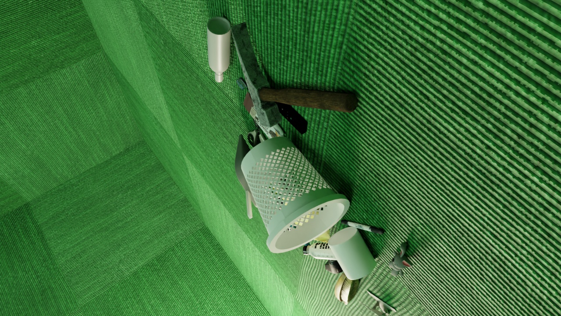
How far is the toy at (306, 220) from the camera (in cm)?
103.6
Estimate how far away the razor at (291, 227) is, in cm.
108.1
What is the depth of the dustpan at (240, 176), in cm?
109.0
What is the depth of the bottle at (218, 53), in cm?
95.6
